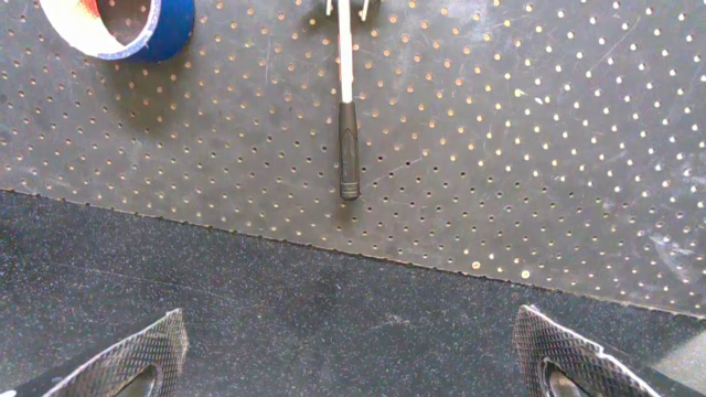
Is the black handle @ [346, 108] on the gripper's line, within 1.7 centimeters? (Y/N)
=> N.
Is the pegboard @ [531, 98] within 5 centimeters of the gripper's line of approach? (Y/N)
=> N.
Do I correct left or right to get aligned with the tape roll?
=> Left.
